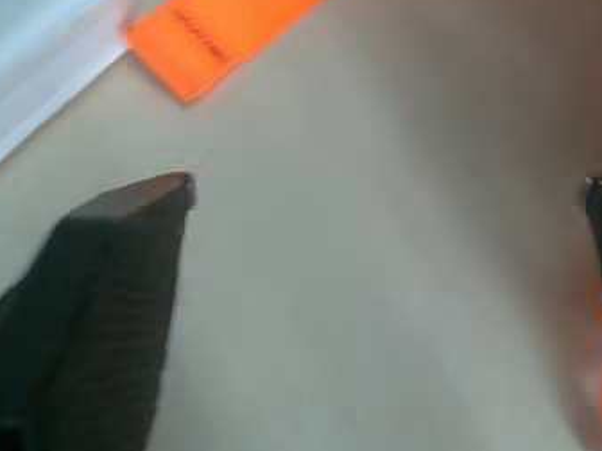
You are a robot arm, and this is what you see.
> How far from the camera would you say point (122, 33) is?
Roughly 18.1 cm.
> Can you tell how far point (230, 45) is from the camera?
18.6 cm, roughly.
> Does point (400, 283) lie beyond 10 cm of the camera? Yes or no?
yes
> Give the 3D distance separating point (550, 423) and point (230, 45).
It's about 12.1 cm.
